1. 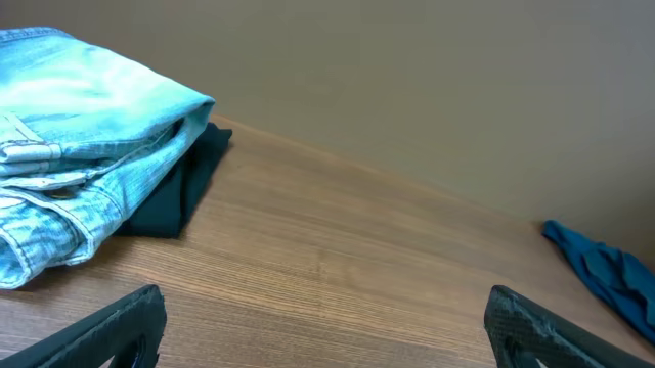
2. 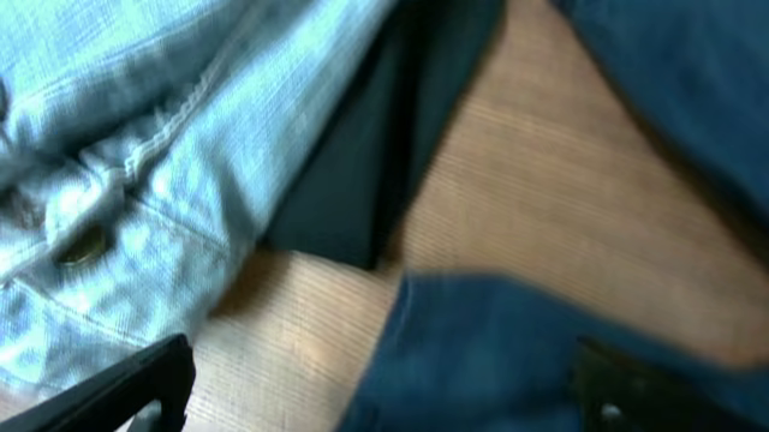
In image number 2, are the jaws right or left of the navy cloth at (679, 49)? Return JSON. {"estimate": "left"}
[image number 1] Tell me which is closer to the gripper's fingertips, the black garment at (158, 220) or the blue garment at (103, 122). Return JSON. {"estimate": "black garment"}
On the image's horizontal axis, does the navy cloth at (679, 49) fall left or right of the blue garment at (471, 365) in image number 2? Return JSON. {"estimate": "right"}
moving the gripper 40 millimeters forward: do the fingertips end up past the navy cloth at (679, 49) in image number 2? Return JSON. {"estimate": false}
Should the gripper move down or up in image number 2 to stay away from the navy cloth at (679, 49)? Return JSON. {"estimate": "down"}
